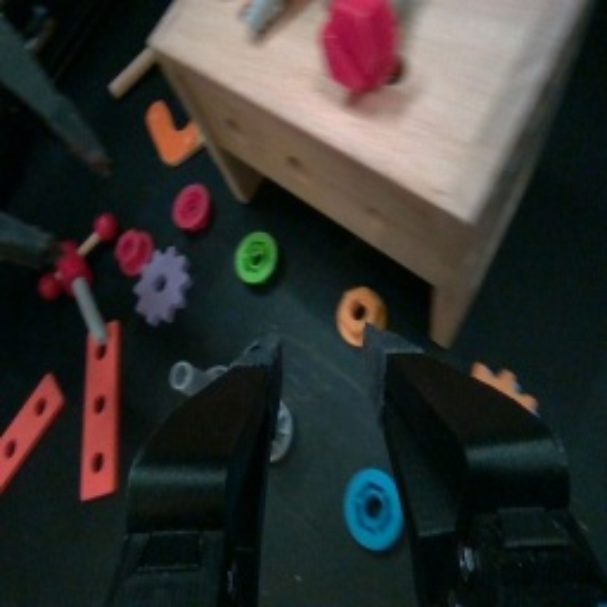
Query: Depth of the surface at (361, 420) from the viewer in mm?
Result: 248
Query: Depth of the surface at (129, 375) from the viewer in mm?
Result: 318
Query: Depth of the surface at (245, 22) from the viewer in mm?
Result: 205
